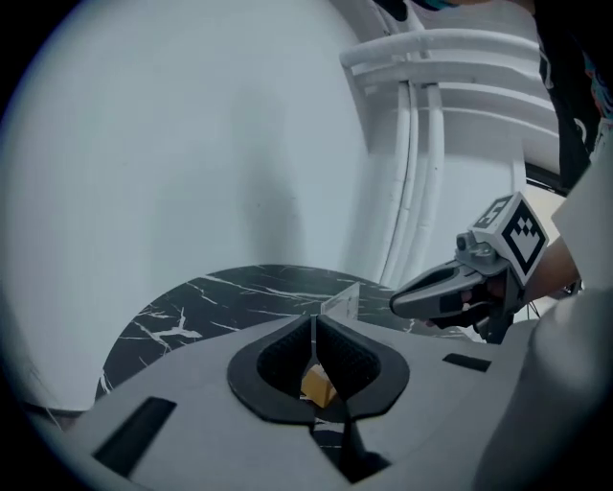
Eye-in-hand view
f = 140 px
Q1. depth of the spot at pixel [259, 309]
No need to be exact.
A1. 12 inches

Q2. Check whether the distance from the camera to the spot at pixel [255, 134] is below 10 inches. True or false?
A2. false

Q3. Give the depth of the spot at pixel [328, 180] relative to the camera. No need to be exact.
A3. 28 inches

